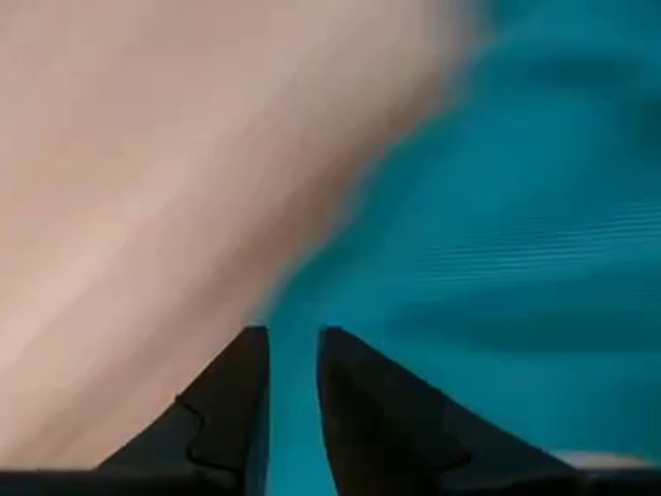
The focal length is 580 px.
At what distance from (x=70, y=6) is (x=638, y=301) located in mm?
204

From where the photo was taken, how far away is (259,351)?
0.304 feet

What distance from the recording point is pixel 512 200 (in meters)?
0.181

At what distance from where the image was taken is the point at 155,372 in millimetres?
200

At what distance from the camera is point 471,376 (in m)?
0.185

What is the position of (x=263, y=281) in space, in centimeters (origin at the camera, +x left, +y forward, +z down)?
(2.4, 19.9, 1.1)

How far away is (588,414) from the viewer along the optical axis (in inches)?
7.34

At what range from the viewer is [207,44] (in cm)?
19.3

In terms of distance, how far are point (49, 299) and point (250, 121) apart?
96mm

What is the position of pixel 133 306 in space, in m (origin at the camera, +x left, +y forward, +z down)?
(0.070, 0.198, 0.021)

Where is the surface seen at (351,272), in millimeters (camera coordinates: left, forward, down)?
(-6, 188, 8)

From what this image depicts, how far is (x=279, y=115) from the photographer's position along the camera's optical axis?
19.5 cm

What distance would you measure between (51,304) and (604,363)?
0.182m

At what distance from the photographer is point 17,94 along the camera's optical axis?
192mm

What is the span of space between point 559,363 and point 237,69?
137 millimetres

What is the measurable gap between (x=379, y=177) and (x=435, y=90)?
3.4cm

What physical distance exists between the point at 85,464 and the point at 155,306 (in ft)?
0.215

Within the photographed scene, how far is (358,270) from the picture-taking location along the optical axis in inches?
7.40
